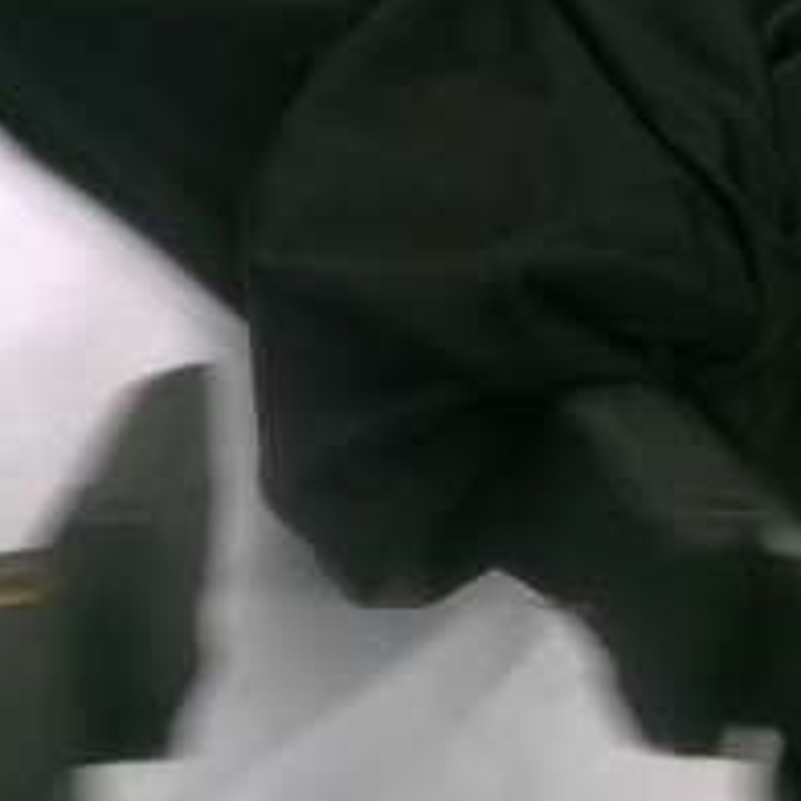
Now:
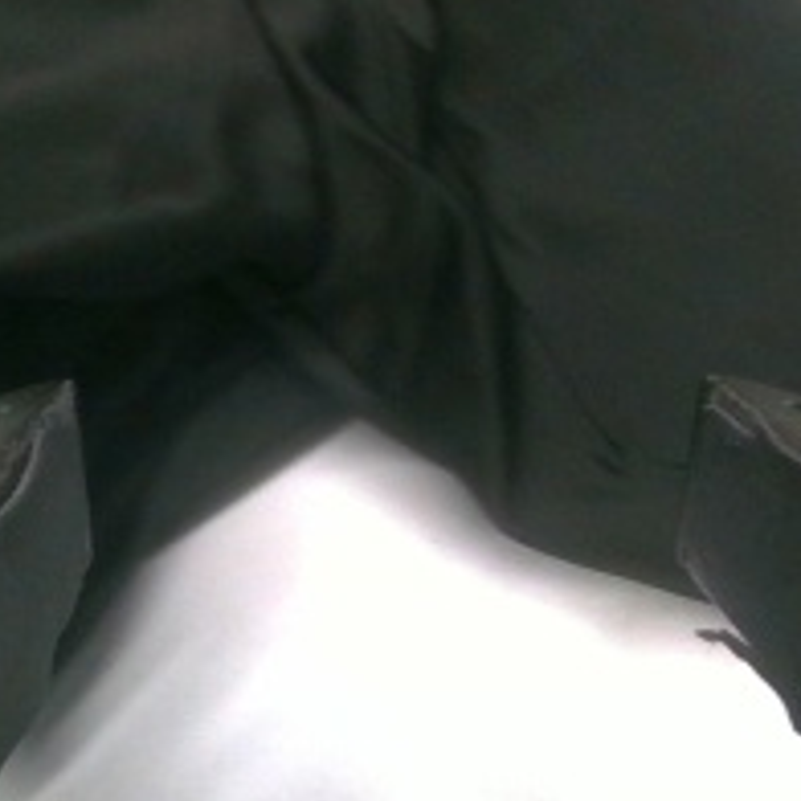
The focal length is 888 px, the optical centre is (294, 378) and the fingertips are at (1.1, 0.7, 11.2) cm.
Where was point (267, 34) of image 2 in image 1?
[678, 151]
